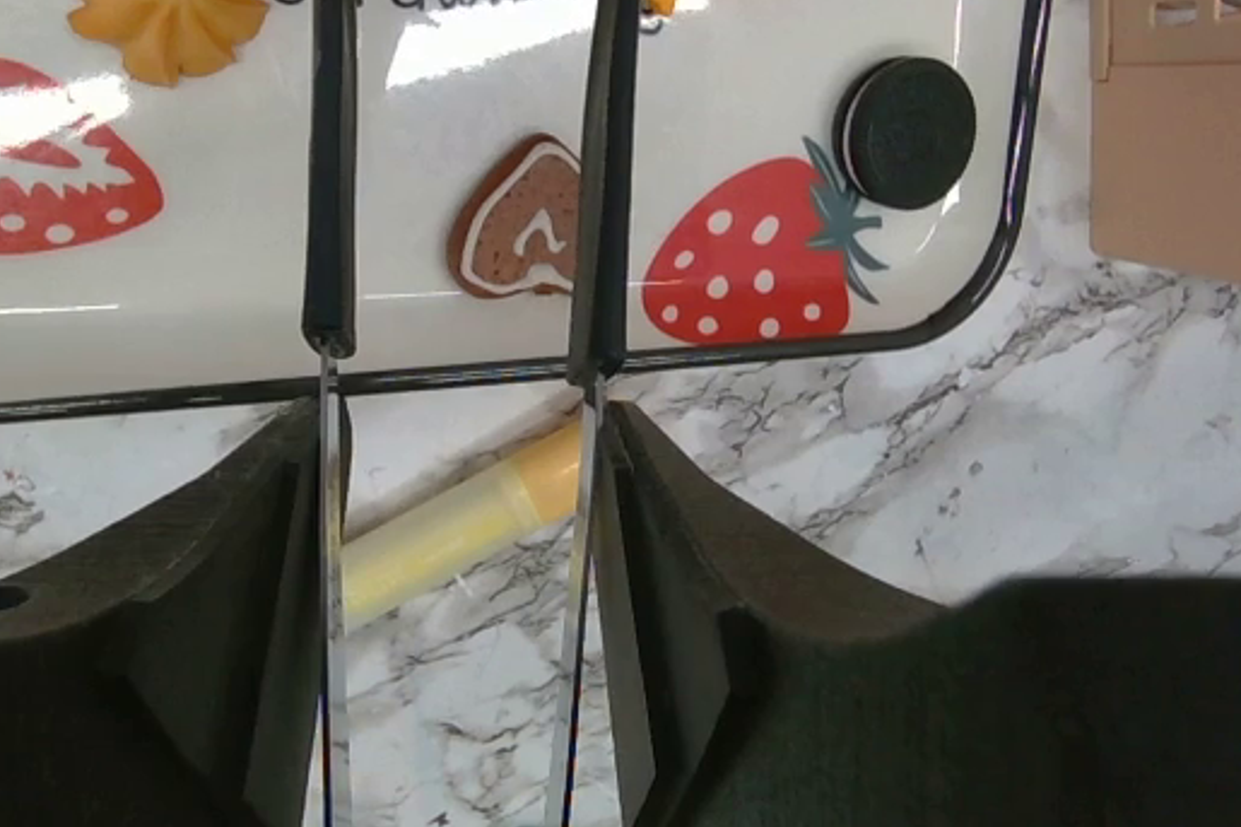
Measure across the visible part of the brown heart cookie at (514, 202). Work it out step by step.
True size ≈ 4.0 cm
Opposite edges: (509, 294), (518, 145)
Apparent size = √((518 − 509)² + (294 − 145)²) = 149 px
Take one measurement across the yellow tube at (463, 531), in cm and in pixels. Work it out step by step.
True size ≈ 2.2 cm
Opposite edges: (444, 494), (479, 560)
Apparent size = √((479 − 444)² + (560 − 494)²) = 75 px
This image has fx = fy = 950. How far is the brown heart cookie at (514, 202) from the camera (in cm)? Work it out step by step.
Distance = focal length × true size / apparent size = 950 × 4.0 / 149 = 25.5 cm
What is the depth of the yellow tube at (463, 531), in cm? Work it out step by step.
Distance = focal length × true size / apparent size = 950 × 2.2 / 75 = 27.9 cm
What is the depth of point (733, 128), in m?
0.279
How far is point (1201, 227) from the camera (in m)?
0.297
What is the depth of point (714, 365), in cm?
27.9
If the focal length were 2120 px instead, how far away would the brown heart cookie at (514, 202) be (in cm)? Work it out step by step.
Distance = focal length × true size / apparent size = 2120 × 4.0 / 149 = 56.9 cm
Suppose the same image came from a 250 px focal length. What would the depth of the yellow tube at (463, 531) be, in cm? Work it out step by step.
Distance = focal length × true size / apparent size = 250 × 2.2 / 75 = 7.3 cm
